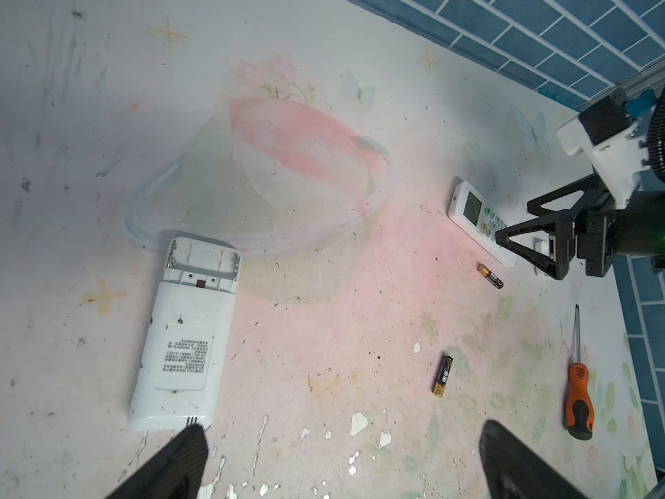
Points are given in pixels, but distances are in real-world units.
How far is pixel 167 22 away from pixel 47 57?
95 mm

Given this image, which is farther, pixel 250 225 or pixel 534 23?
pixel 534 23

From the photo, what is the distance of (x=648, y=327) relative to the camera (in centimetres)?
54.6

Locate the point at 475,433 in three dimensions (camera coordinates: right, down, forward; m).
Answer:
(0.173, 0.207, 0.316)

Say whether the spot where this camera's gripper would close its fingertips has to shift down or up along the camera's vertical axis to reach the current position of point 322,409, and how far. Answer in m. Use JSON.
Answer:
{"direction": "down", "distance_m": 0.080}

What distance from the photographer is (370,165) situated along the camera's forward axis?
33.3 cm

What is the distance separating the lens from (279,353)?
243mm

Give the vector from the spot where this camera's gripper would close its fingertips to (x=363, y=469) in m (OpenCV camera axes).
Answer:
(0.028, 0.137, 0.161)

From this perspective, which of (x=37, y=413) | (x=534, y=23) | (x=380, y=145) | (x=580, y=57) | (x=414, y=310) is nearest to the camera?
(x=37, y=413)

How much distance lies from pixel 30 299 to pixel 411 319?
31.6 centimetres

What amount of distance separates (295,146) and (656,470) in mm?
886

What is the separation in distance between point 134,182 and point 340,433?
26.5cm

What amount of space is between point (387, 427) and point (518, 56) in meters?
0.612

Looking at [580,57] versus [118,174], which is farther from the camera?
[580,57]

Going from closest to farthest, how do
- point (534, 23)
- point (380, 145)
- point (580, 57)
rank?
point (380, 145) < point (534, 23) < point (580, 57)

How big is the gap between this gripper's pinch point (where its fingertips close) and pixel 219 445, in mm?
172

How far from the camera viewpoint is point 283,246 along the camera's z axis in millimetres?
267

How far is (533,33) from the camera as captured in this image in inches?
18.73

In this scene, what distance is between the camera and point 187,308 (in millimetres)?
207

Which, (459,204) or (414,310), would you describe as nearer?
(414,310)

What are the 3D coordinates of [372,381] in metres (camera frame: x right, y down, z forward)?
(0.041, 0.126, 0.274)

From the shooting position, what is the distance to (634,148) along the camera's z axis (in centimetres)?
24.3

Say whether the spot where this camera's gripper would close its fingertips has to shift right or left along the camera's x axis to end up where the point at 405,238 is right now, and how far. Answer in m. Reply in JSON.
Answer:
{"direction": "right", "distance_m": 0.085}

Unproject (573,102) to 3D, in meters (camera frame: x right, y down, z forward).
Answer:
(0.540, -0.305, 0.637)

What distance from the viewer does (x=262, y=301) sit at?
0.248 metres

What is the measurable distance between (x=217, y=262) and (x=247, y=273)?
26 millimetres

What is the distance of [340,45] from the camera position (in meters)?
0.353
